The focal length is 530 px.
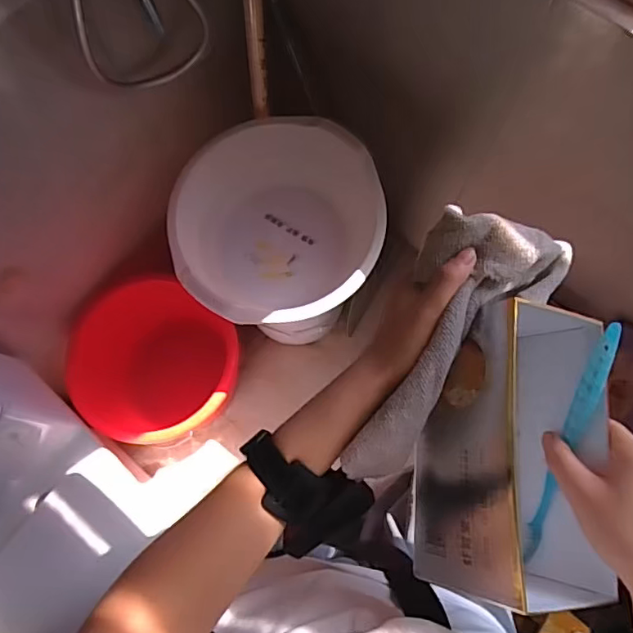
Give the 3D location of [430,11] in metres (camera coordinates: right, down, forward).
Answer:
(0.209, -0.559, 0.974)

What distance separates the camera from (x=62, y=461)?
3.353 feet

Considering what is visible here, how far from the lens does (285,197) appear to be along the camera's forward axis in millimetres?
1081

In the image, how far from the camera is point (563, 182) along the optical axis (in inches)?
39.34

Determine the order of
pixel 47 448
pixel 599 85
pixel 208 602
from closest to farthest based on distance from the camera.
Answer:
pixel 208 602, pixel 599 85, pixel 47 448

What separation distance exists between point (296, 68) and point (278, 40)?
6.8 cm

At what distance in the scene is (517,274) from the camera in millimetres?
348

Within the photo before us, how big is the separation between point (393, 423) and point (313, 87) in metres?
0.984

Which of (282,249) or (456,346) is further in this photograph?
(282,249)

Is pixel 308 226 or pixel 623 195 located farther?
pixel 308 226

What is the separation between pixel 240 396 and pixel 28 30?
930 mm

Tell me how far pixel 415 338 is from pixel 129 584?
22.7 centimetres

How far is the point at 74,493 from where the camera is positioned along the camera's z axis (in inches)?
40.12

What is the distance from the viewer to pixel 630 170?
917mm

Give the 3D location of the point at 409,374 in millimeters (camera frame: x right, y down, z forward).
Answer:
(60, 38, 342)

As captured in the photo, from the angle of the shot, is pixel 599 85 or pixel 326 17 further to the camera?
pixel 326 17

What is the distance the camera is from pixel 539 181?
1.023 meters

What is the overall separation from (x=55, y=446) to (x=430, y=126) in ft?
3.167

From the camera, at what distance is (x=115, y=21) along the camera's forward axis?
0.793m

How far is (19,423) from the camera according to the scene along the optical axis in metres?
0.847

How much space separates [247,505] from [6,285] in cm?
92.8

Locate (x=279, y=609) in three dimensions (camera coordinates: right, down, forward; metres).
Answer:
(-0.028, 0.221, 0.402)

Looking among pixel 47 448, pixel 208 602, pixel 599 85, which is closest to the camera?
pixel 208 602
